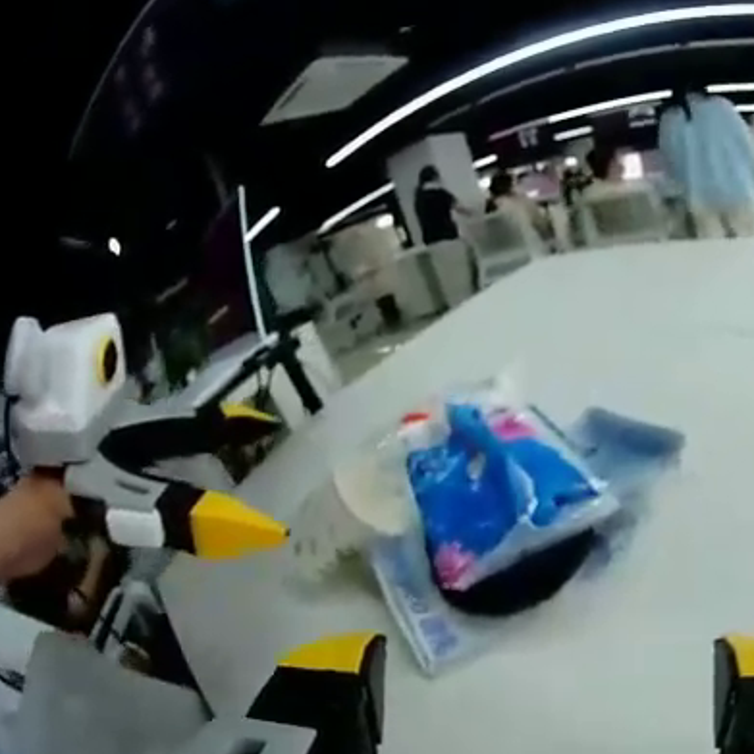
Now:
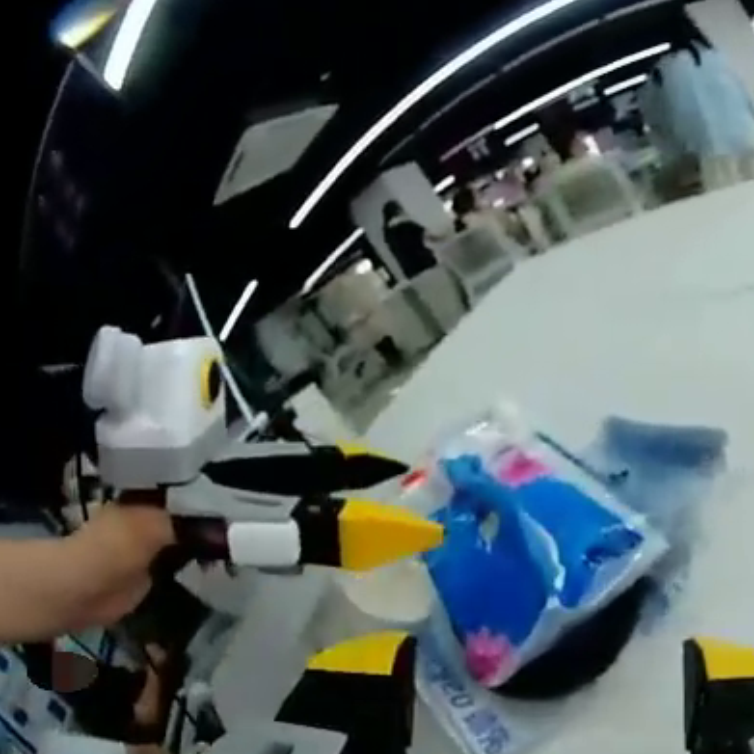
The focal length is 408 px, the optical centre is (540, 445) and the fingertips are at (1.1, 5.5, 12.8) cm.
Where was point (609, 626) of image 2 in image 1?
[558, 562]
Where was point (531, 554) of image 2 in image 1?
[510, 486]
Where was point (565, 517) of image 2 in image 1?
[542, 470]
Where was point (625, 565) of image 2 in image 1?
[584, 508]
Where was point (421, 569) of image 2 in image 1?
[408, 492]
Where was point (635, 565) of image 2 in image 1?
[591, 511]
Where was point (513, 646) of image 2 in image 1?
[478, 559]
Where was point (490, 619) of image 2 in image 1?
[462, 537]
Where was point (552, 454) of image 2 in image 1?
[539, 422]
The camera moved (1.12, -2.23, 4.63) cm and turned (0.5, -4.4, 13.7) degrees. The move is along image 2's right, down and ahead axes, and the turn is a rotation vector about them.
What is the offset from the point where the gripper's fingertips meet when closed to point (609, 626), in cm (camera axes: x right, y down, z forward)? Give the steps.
In image 1: (558, 562)
Lens distortion: too large to triangulate
Depth by eye ≈ 17.0 cm
Right of the camera ≈ 3.1 cm
Down from the camera ≈ 8.2 cm
Offset = (right, down, depth) - fingertips = (3.1, 8.2, 17.0) - (1.1, 5.5, 12.8) = (2.0, 2.7, 4.2) cm
Would closing now pinch that exact spot? no
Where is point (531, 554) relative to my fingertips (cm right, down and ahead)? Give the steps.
In image 1: (510, 486)
Lens distortion: small
Without the rotation = (510, 486) rotated by (-0.5, 4.4, -13.7) degrees = (552, 492)
Parallax in y = 492 - 554 = -62 px
Pixels from centre = 492 - 445 = 47 px
Depth = (focal length · move down - pixels from centre · move ahead) / parallax = (408 · (-2.23) - 47 · 4.63) / (-62) = (-909.84 - 217.61) / (-62) = -1127.45 / (-62) = 18.2 cm
Right of the camera = (x - centre x) · depth / focal length = (531 - 540) · 18.2 / 408 = -0.4 cm
Down from the camera = (y - centre y) · depth / focal length = (554 - 445) · 18.2 / 408 = 4.9 cm
Offset = (right, down, depth) - fingertips = (-0.4, 4.9, 18.2) - (1.1, 5.5, 12.8) = (-1.5, -0.6, 5.4) cm
Would closing now pinch that exact spot? no
